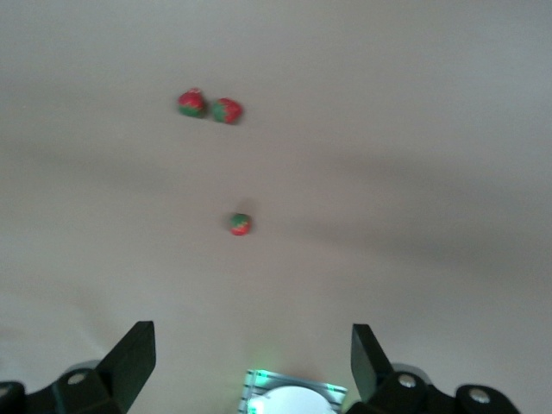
Point to the single strawberry.
240,224
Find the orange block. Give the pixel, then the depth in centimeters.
I can't tell, because I don't see any orange block.
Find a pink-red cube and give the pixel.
I can't tell, because I don't see any pink-red cube.
